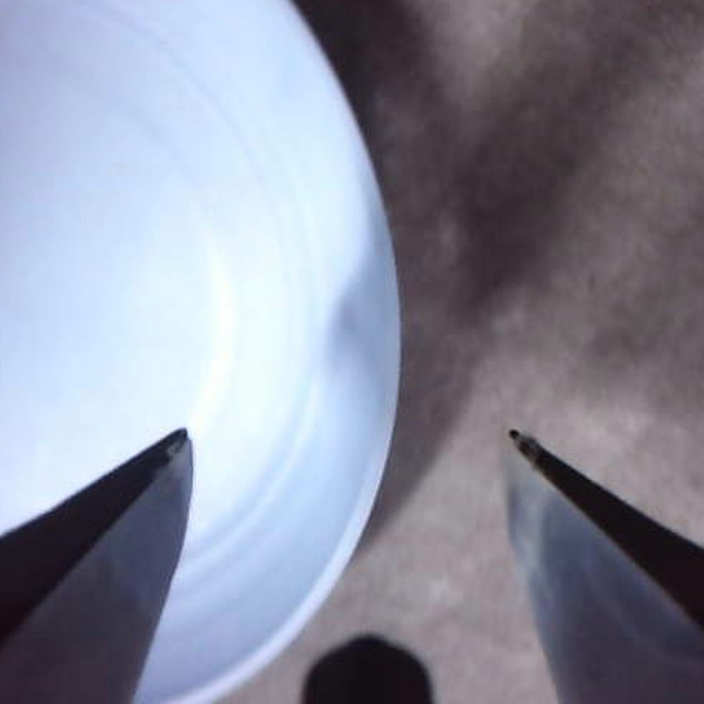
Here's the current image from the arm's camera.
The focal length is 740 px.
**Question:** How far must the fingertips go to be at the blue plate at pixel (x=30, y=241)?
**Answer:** 10.6 cm

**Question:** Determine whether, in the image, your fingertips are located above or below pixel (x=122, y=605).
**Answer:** above

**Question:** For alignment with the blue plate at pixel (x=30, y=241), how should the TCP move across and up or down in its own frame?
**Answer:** left: 7.9 cm; up: 2.2 cm

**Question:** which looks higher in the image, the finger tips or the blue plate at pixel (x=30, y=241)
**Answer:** the blue plate at pixel (x=30, y=241)

